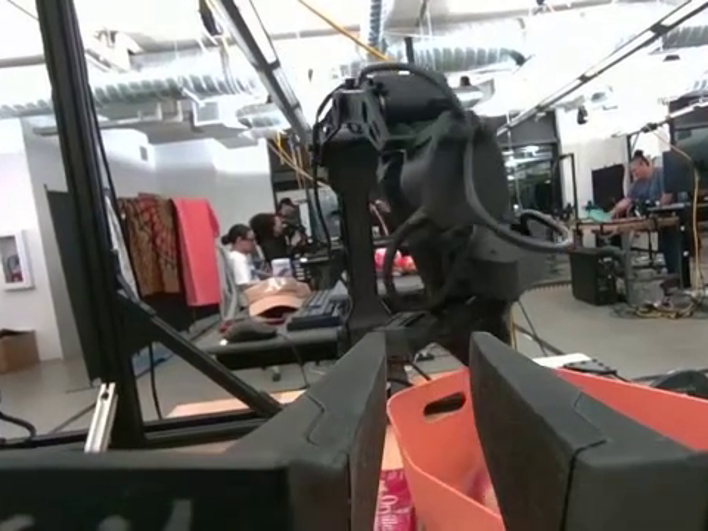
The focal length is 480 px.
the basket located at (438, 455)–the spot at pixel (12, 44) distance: 475.2 cm
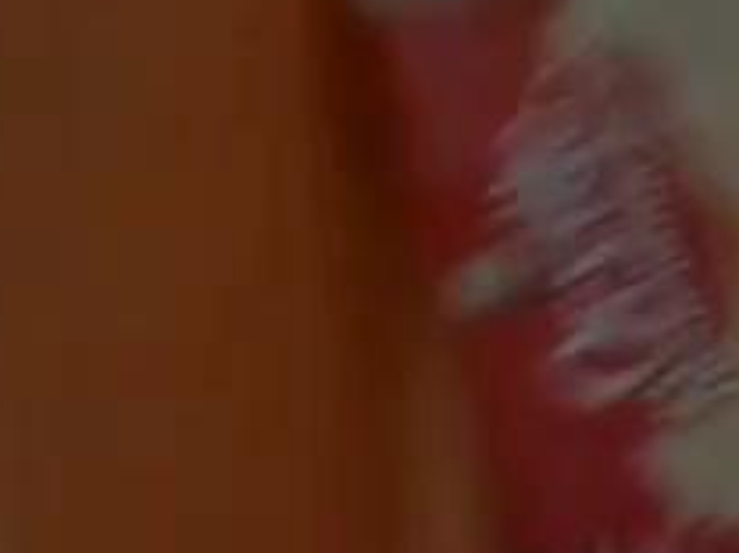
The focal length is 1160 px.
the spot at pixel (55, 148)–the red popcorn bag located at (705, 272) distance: 10.1 cm
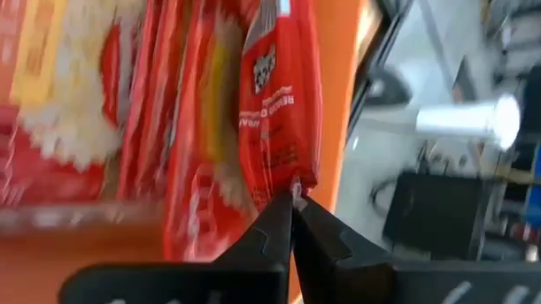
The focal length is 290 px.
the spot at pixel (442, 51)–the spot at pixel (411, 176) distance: 131.1 cm
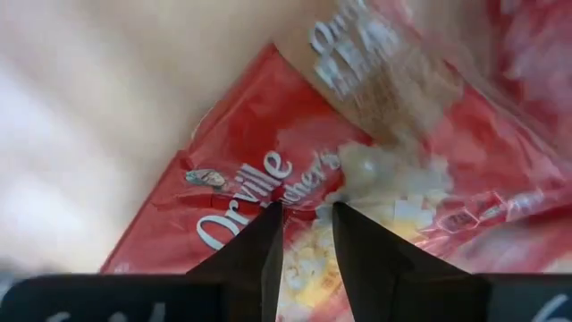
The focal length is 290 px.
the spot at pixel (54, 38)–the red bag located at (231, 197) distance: 6.9 cm
